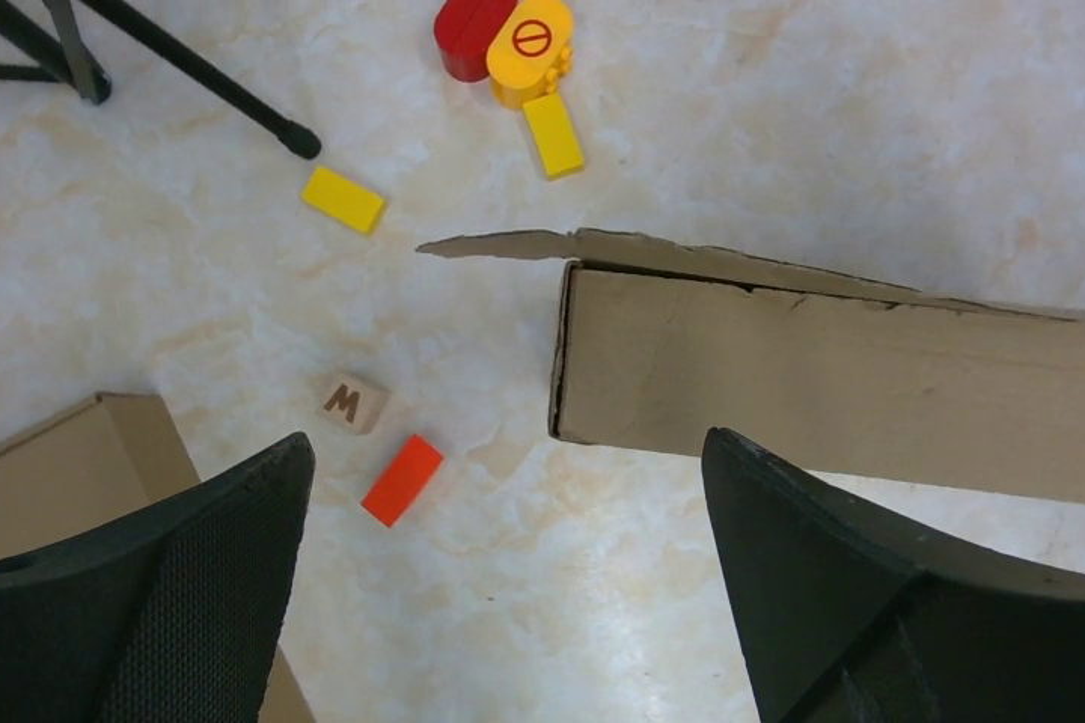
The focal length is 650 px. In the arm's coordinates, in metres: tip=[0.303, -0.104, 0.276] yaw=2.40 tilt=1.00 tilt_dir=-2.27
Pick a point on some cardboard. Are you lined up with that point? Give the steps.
Cardboard: pixel (89, 466)
Going straight down, the gripper lands at: (540, 446)
Error right in the image ~ -0.249 m
Error up in the image ~ -0.011 m
Image right, in the arm's axes = (cos(yaw), sin(yaw)) = (cos(2.40), sin(2.40)) = (-0.737, 0.675)
Image up, in the arm's axes = (-sin(yaw), cos(yaw)) = (-0.675, -0.737)
Move = error right * image right + error up * image up = -0.249 * (-0.737, 0.675) + (-0.011) * (-0.675, -0.737) = (0.191, -0.160) m
Goal = tip + move = (0.303, -0.104) + (0.191, -0.160) = (0.494, -0.264) m
Distance to move = sqrt(0.191**2 + (-0.160)**2) = 0.249 m
Lined up (within 0.02 m)? 0.249 >= 0.02, so no
